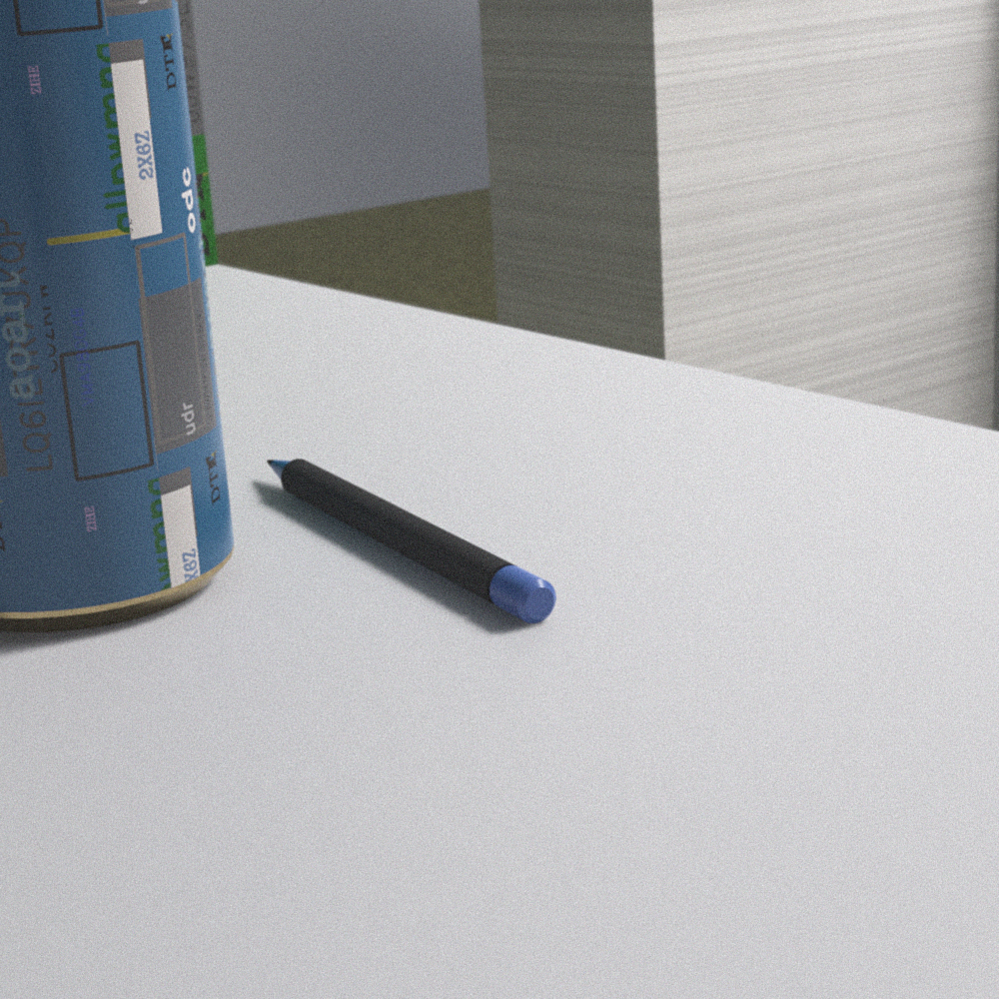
Which is the far one, pixel (675, 950) or the pen at (420, 540)?
The pen at (420, 540).
Tell me the distance between the camera and pixel (74, 60). Spell it out.
Two hundred eighty-five millimetres.
What's the camera's distance to pixel (294, 791)? Spell it out.
Two hundred fifty millimetres.
What depth would a depth sensor at the camera report for pixel (143, 91)? Spell it out.
Two hundred ninety-five millimetres.
